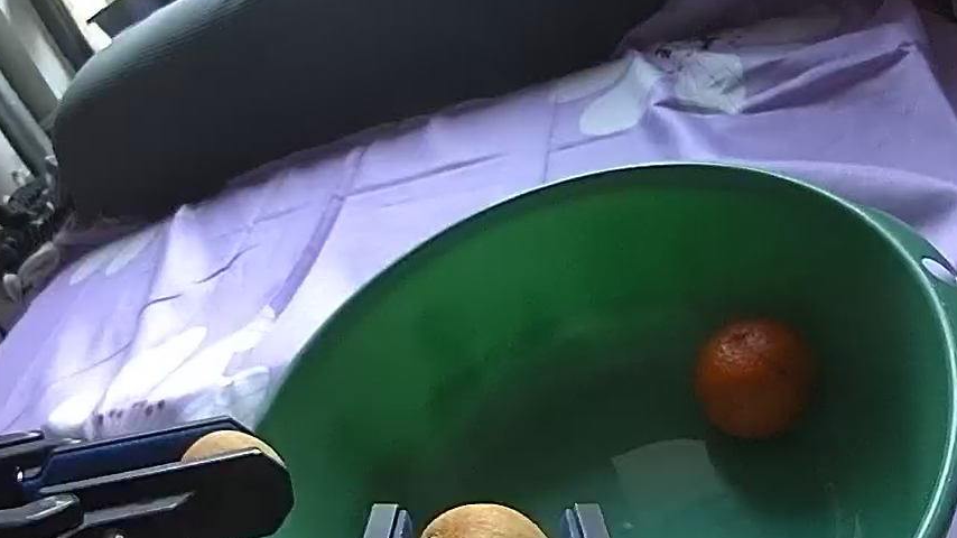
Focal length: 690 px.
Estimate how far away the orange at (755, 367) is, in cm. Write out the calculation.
Real size ≈ 4.0 cm
Edges: (739, 436), (768, 318)
Apparent size = sqrt((768 - 739)^2 + (436 - 318)^2) = 122 px
Depth = focal length * real size / apparent size = 690 * 4.0 / 122 = 22.6 cm
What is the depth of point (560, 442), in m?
0.261
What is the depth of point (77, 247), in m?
0.749
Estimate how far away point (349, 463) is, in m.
0.241
